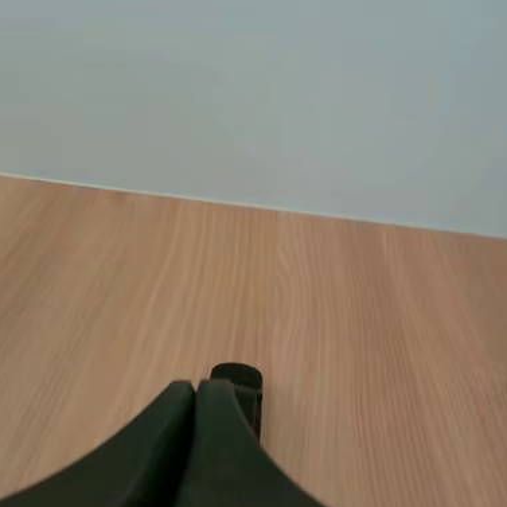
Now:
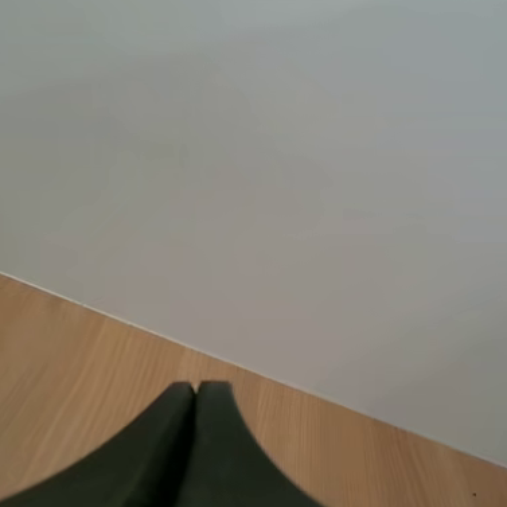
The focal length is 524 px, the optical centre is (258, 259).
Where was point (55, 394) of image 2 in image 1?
[144, 277]
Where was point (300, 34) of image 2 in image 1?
out of view
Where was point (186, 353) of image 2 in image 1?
[282, 216]
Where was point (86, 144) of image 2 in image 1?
out of view
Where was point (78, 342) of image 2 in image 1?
[156, 226]
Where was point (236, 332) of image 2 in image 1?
[334, 174]
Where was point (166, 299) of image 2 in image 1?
[241, 155]
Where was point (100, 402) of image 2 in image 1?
[198, 277]
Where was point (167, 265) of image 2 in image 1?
[232, 108]
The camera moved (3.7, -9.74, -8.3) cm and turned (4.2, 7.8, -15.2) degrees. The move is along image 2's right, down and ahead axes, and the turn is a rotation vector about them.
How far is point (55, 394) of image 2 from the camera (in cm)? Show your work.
Same point in image 1: (144, 277)
Lens distortion: small
Corrected for the turn = (144, 277) rotated by (-4.2, -7.8, 15.2) degrees = (61, 275)
Parallax in y = 275 - 394 = -119 px
Pixels from centre = 275 - 259 = 16 px
Depth = (focal length × move down - pixels from centre × move ahead) / parallax = (524 × (-9.74) - 16 × (-8.3)) / (-119) = (-5103.76 - (-132.8)) / (-119) = -4970.96 / (-119) = 41.8 cm
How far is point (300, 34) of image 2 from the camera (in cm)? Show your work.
Same point in image 1: out of view, so can't triangulate
Depth ≈ 36.3 cm
